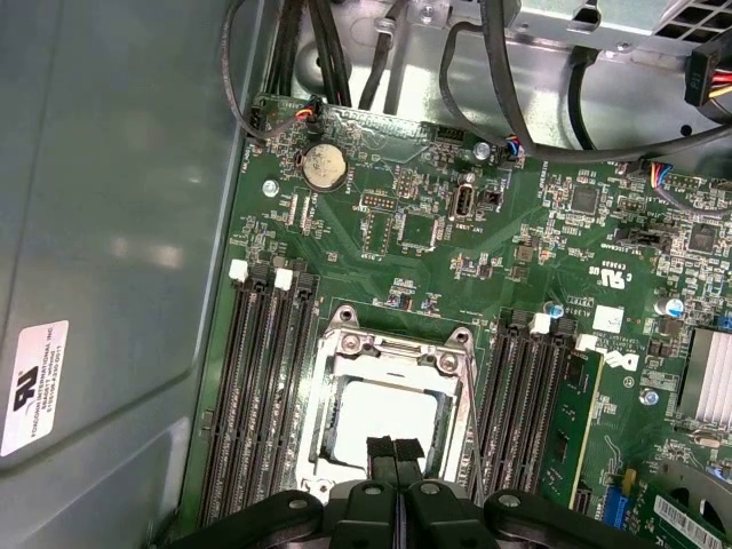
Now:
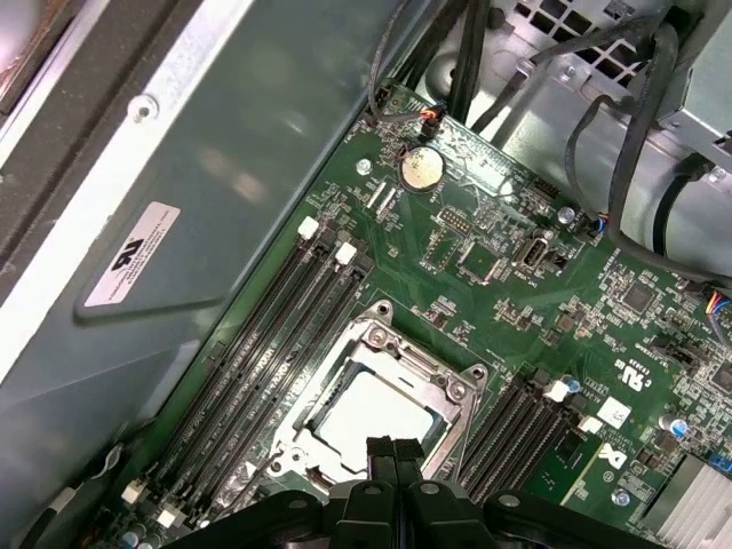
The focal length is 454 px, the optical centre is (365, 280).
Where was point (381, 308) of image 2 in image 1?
[344, 314]
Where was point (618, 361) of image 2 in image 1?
[591, 269]
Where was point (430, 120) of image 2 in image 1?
[310, 118]
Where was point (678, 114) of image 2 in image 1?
[521, 15]
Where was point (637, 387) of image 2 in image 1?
[620, 285]
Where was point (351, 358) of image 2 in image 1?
[335, 374]
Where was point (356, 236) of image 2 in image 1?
[291, 256]
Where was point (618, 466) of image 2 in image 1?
[633, 368]
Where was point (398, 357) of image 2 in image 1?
[378, 354]
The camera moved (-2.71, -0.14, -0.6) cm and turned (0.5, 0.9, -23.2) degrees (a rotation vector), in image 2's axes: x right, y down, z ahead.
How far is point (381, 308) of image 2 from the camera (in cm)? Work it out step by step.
Match in image 1: (344, 314)
Lens distortion: small
Without the rotation = (344, 314) rotated by (-0.5, -0.9, 23.2) degrees = (325, 305)
Shift in x = 325 − 381 = -56 px
Pixels from centre = 325 − 365 = -40 px
Depth = (focal length × move right − pixels from centre × move ahead) ÷ shift = (454 × (-2.71) − (-40) × (-0.6)) ÷ (-56) = (-1230.34 − 24) ÷ (-56) = -1254.34 ÷ (-56) = 22.4 cm
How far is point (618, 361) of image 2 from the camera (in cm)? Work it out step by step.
Match in image 1: (591, 269)
Lens distortion: small
Without the rotation = (591, 269) rotated by (-0.5, -0.9, 23.2) degrees = (568, 361)
Shift in x = 568 − 618 = -50 px
Pixels from centre = 568 − 365 = 203 px
Depth = (focal length × move right − pixels from centre × move ahead) ÷ shift = (454 × (-2.71) − 203 × (-0.6)) ÷ (-50) = (-1230.34 − (-121.8)) ÷ (-50) = -1108.54 ÷ (-50) = 22.2 cm
